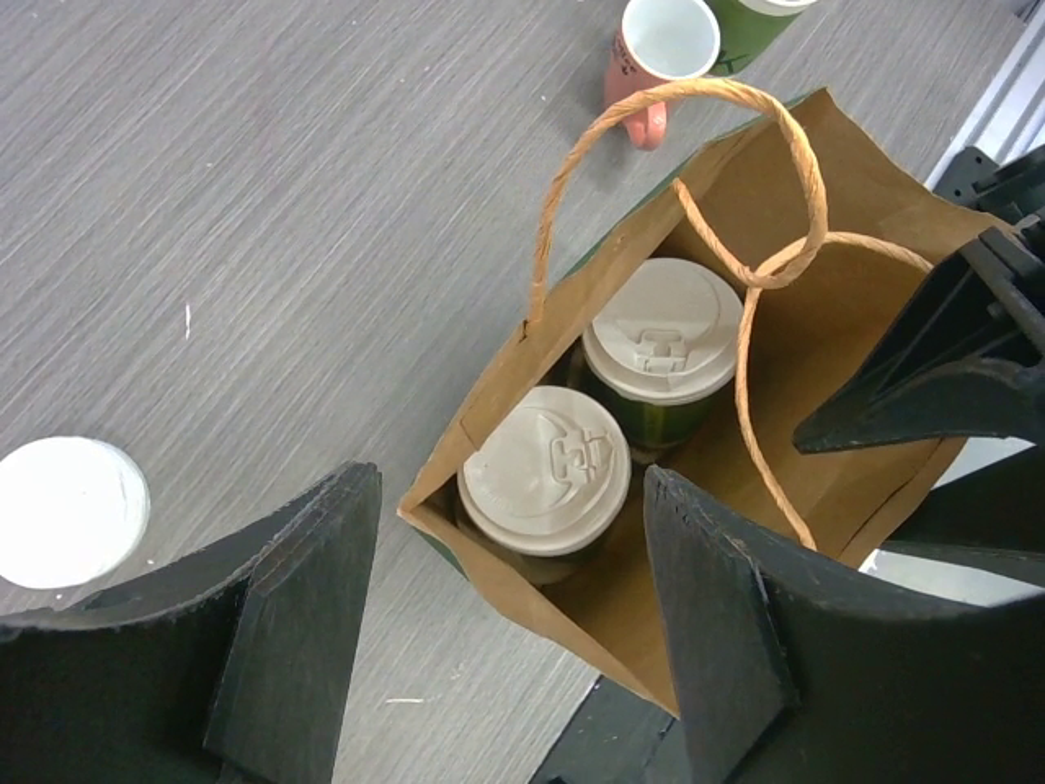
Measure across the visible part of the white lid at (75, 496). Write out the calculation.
Physical size ≈ 8.9 cm
Edges: (75, 436), (75, 585)
Apparent size = 585 - 436 = 149 px
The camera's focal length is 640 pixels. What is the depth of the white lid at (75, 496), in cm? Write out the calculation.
Distance from the camera = focal length * physical size / apparent size = 640 * 8.9 / 149 = 38.2 cm
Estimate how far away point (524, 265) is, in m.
0.48
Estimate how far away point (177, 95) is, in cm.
45.1
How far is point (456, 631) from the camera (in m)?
0.43
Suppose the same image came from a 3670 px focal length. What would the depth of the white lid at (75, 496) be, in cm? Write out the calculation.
Distance from the camera = focal length * physical size / apparent size = 3670 * 8.9 / 149 = 219.2 cm
